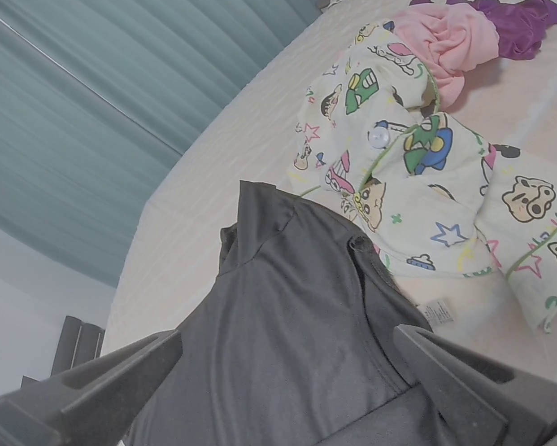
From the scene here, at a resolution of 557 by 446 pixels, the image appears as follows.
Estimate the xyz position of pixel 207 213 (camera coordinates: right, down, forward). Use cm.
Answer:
(-16.4, -2.1, 52.8)

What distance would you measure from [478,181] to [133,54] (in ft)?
5.523

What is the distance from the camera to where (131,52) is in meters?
1.047

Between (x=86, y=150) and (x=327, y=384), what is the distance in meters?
1.935

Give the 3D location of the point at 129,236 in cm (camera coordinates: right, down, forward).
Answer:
(-132.5, 12.3, 186.4)

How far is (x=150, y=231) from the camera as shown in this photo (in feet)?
2.888

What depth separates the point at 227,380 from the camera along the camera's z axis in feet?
0.788

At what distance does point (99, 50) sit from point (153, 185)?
1.006m

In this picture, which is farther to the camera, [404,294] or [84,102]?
[84,102]

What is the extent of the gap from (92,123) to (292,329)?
70.65 inches

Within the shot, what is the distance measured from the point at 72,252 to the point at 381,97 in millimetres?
2668

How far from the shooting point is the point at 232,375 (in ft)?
0.788

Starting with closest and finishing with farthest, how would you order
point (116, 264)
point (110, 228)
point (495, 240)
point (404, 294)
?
1. point (495, 240)
2. point (404, 294)
3. point (110, 228)
4. point (116, 264)

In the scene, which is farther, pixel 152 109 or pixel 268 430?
pixel 152 109

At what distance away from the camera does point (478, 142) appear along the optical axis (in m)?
0.130

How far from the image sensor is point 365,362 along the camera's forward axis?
0.530ft

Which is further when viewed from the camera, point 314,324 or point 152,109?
point 152,109

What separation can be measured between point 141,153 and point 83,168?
1.643ft

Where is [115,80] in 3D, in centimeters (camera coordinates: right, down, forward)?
(-101.8, -87.4, 111.3)

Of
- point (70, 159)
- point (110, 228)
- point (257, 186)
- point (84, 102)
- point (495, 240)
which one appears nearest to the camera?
point (495, 240)

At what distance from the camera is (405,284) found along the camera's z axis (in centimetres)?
17.7

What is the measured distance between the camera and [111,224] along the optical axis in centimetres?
174.5

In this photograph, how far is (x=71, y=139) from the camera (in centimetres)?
124.5
